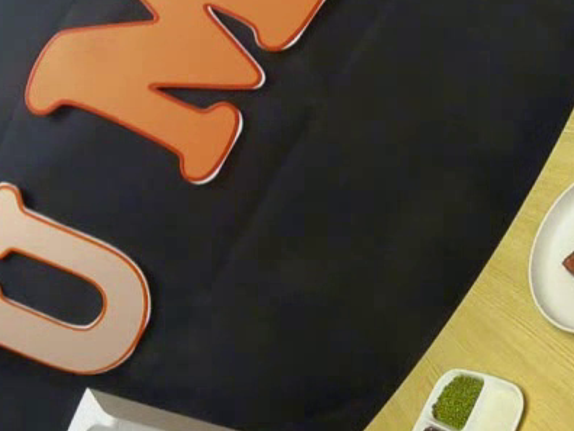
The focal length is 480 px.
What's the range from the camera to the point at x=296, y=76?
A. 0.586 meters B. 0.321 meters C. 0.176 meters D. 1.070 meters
A
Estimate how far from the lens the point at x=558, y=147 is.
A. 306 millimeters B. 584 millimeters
B
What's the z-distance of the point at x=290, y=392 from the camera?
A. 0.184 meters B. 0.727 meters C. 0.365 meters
B
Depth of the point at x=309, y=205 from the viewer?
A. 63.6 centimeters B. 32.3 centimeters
A
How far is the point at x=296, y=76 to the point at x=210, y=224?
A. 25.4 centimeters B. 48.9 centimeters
A
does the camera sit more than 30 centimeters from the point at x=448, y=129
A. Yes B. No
A
